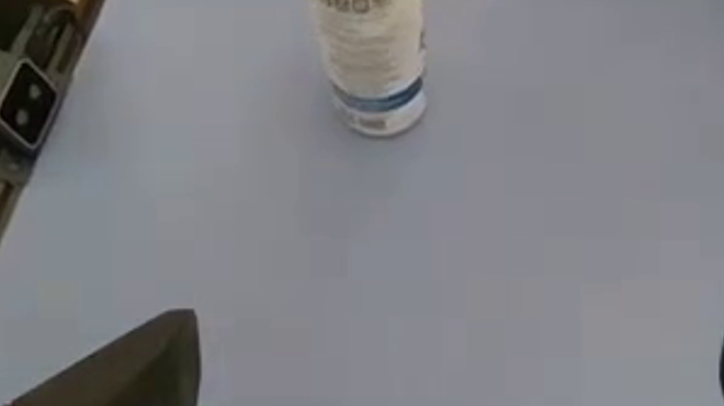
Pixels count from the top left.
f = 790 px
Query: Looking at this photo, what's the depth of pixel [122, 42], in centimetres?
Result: 52.1 centimetres
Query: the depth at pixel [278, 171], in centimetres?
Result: 47.1 centimetres
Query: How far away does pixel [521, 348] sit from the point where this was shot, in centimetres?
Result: 41.4 centimetres
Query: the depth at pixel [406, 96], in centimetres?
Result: 43.9 centimetres
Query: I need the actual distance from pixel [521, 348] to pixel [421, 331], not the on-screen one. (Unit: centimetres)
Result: 5.4 centimetres
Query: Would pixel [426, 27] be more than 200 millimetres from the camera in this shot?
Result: Yes
